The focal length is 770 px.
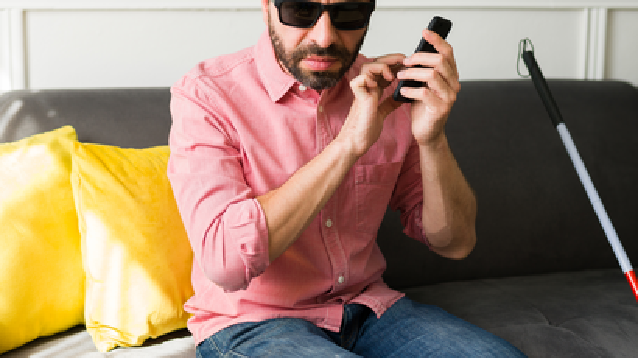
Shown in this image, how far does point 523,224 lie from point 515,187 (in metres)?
0.10

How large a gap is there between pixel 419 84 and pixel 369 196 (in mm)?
278

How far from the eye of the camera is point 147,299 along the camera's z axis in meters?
1.55

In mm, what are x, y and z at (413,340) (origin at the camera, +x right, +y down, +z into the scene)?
(168, 290, 1430)

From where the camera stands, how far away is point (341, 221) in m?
1.51

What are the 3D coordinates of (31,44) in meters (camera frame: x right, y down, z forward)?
(-0.81, -0.38, 2.08)

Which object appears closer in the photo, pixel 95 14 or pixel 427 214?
pixel 427 214

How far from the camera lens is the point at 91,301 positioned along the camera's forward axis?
61.1 inches

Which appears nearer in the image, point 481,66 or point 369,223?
point 369,223

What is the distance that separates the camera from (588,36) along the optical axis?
102 inches

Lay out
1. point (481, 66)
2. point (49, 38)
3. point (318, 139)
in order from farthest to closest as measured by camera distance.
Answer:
1. point (481, 66)
2. point (49, 38)
3. point (318, 139)

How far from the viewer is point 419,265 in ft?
6.67

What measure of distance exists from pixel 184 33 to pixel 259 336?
112 centimetres

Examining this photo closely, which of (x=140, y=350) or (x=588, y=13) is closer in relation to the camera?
(x=140, y=350)

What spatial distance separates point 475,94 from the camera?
2199 mm

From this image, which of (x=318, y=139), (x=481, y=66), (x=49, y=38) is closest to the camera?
(x=318, y=139)

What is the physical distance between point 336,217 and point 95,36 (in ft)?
3.39

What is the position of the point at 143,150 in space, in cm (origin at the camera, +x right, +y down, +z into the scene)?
(-40, -7, 173)

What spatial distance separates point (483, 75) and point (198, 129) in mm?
1372

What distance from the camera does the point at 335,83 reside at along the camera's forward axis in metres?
1.41

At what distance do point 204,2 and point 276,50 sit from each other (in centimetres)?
86

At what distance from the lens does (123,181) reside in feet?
5.26

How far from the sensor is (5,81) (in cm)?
208
